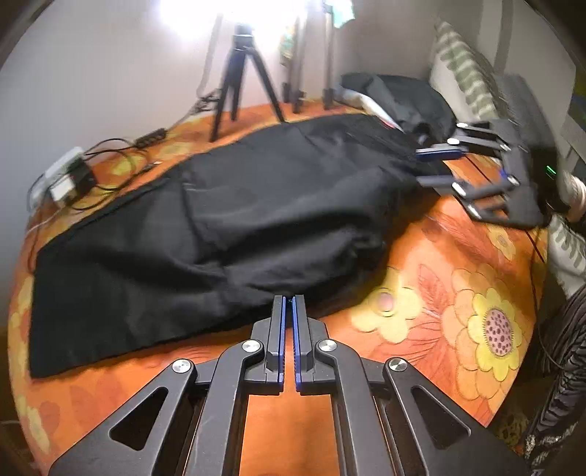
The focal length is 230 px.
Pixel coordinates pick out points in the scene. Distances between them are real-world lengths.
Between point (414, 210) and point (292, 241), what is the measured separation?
15.7 centimetres

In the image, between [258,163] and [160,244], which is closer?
[160,244]

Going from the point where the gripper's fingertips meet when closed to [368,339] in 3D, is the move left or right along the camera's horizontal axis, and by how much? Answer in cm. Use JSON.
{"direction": "right", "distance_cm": 5.8}

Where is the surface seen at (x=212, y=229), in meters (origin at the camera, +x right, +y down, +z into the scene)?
(-0.069, -0.012, 0.193)

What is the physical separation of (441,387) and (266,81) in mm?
410

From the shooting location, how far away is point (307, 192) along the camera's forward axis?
224 millimetres

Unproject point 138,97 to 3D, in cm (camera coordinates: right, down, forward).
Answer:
(-28.8, -27.6, 28.8)

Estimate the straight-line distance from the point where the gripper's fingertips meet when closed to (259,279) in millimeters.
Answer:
37

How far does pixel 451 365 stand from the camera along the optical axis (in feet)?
0.417

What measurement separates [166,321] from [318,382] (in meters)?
0.128

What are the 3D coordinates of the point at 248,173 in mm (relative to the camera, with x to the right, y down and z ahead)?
(-48, -79, 246)

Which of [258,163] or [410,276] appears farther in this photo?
[258,163]

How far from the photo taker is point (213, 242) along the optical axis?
0.603 feet

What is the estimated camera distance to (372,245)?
17.3 centimetres

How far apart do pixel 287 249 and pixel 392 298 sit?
0.096 m

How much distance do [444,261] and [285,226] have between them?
16.5 centimetres

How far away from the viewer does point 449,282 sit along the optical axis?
0.572ft

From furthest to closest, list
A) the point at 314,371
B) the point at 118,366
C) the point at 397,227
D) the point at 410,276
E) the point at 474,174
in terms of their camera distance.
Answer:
the point at 474,174 → the point at 397,227 → the point at 410,276 → the point at 118,366 → the point at 314,371

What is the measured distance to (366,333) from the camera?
150 mm

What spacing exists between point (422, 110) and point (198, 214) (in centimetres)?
48.0

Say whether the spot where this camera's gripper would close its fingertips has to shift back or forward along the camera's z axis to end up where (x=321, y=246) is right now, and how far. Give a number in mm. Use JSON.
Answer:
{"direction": "forward", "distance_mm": 40}

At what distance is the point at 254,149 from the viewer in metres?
0.279

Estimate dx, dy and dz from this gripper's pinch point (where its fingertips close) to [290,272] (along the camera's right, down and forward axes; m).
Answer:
(0.001, -0.013, 0.031)

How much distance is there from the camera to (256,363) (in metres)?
0.072

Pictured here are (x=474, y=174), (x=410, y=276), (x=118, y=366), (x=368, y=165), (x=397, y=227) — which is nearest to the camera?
(x=118, y=366)

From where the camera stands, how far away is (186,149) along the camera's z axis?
0.307 metres

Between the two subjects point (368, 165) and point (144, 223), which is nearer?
point (144, 223)
